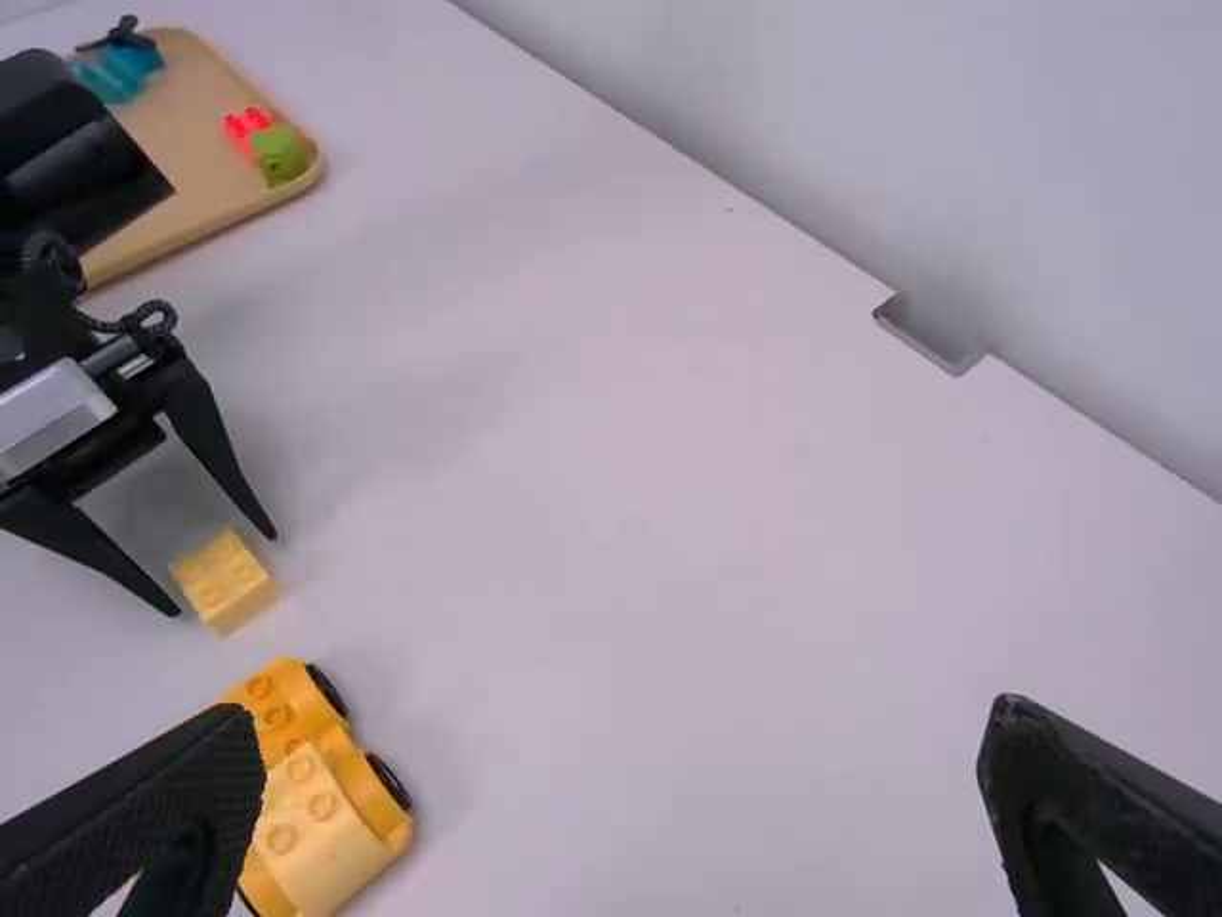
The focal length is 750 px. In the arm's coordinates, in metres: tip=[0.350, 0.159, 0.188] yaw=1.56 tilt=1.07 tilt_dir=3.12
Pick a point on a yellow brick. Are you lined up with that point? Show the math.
Yellow brick: pixel (222, 577)
Where the gripper would land if it went straight down: (617, 911)
Gap right in the image ≈ -0.176 m
Gap up in the image ≈ 0.128 m
Image right, in the arm's axes = (cos(yaw), sin(yaw)) = (cos(1.56), sin(1.56)) = (0.011, 1.000)
Image up, in the arm's axes = (-sin(yaw), cos(yaw)) = (-1.000, 0.011)
Move = gap right · image right + gap up · image up = -0.176 · (0.011, 1.000) + 0.128 · (-1.000, 0.011) = (-0.130, -0.175) m
New position = tip + move = (0.350, 0.159) + (-0.130, -0.175) = (0.220, -0.016) m
Length of the move = √((-0.130)² + (-0.175)²) = 0.218 m
Lined up (within 0.02 m)? 0.218 ≥ 0.02, so no
